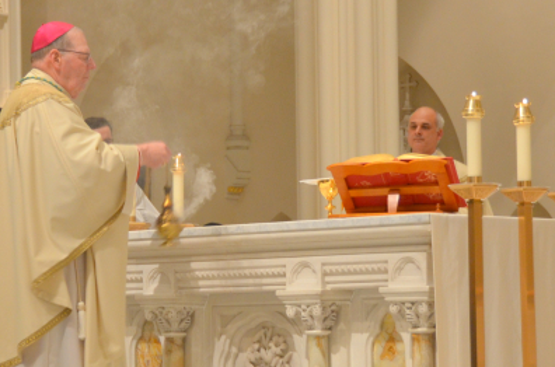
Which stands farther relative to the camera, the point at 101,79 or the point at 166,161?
the point at 101,79

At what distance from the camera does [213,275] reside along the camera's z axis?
10681mm

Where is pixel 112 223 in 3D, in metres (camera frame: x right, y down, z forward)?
(-0.57, 0.14, 9.76)

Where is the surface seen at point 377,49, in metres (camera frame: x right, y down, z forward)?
(0.68, -0.91, 19.43)

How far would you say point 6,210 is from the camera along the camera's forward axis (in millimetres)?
9703

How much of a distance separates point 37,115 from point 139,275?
1.44 m

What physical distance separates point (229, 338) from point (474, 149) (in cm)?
176

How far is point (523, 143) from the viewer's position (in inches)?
377

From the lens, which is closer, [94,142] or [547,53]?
[94,142]

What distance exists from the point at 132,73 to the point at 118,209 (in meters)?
20.6

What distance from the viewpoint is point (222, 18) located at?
3354cm

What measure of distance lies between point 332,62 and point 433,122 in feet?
23.3

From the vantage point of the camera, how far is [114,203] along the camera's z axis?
9715 millimetres

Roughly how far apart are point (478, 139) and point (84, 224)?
4.46 ft

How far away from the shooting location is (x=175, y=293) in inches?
427

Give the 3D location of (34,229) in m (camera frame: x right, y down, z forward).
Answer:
(-0.82, 0.15, 9.55)

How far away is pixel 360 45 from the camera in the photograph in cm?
1929

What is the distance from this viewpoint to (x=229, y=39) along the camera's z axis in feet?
111

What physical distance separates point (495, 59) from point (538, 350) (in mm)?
20175

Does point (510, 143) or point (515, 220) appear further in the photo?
point (510, 143)

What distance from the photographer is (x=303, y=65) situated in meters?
26.4
